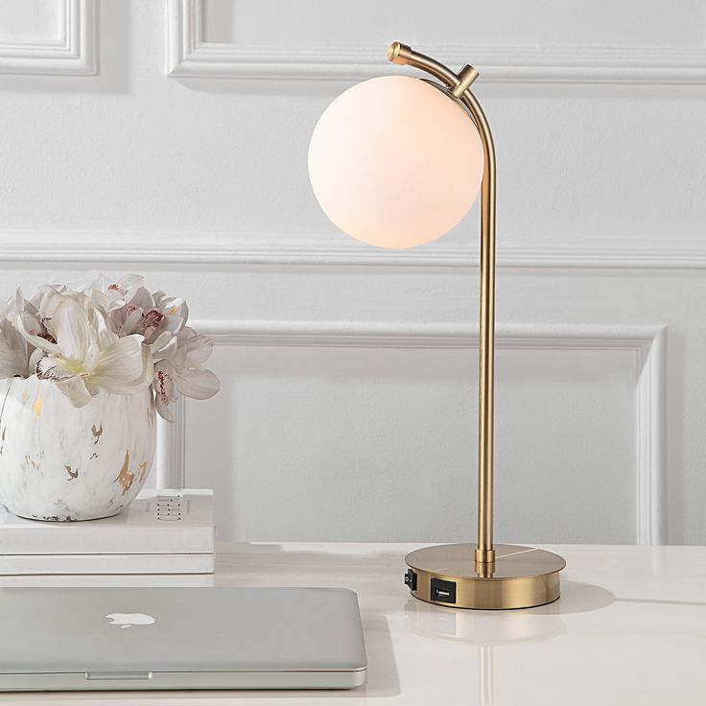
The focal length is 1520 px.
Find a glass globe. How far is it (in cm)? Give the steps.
Pixel: (395, 162)
Opposite edges: (313, 135), (478, 189)
Span in the image = sqrt((478 - 313)^2 + (189 - 135)^2) = 174 px
Physical span ≈ 14.6 cm
Depth = focal length * physical span / span in the image = 1520 * 14.6 / 174 = 127.5 cm
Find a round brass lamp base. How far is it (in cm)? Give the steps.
Pixel: (483, 580)
Opposite edges: (407, 575), (558, 578)
Span in the image = sqrt((558 - 407)^2 + (578 - 575)^2) = 151 px
Physical span ≈ 13.3 cm
Depth = focal length * physical span / span in the image = 1520 * 13.3 / 151 = 133.9 cm
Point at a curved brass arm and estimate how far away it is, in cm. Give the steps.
Pixel: (487, 287)
Opposite edges: (449, 68), (491, 571)
Span in the image = sqrt((491 - 449)^2 + (571 - 68)^2) = 505 px
Physical span ≈ 45.0 cm
Depth = focal length * physical span / span in the image = 1520 * 45.0 / 505 = 135.4 cm
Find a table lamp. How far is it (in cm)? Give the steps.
Pixel: (412, 203)
Opposite edges: (389, 46), (497, 606)
Span in the image = sqrt((497 - 389)^2 + (606 - 46)^2) = 570 px
Physical span ≈ 48.4 cm
Depth = focal length * physical span / span in the image = 1520 * 48.4 / 570 = 129.1 cm
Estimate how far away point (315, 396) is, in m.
1.853
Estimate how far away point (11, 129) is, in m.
1.827
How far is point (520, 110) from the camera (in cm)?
183.7
